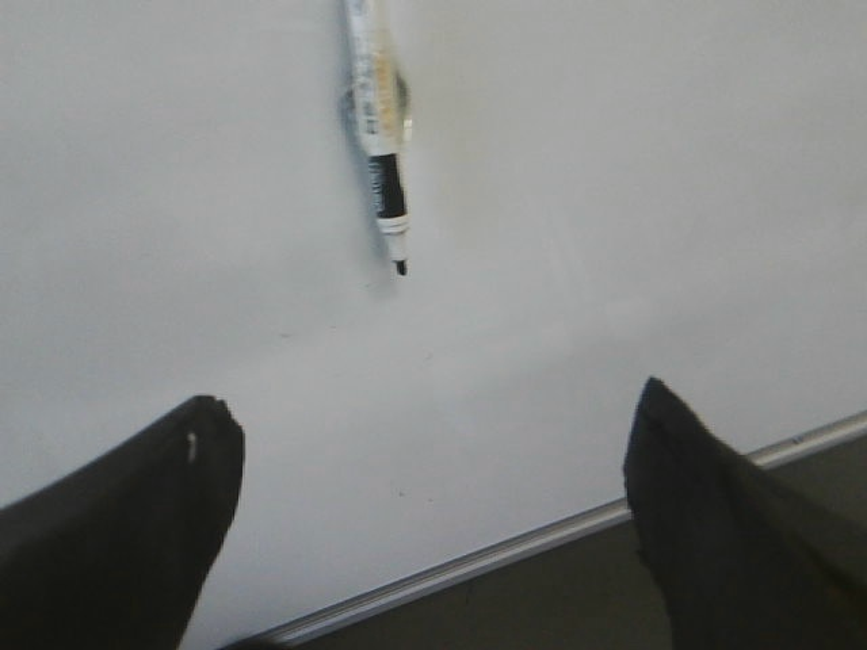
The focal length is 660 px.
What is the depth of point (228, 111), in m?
0.297
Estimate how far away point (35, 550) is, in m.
0.065
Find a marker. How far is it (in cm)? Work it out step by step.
Pixel: (377, 107)
Opposite edges: (360, 138), (403, 135)
Size in the image = √((403 - 360)² + (138 - 135)²) = 43 px
Real size ≈ 1.9 cm
Distance from the camera = focal length × real size / size in the image = 660 × 1.9 / 43 = 29.2 cm
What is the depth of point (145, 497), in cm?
8.3
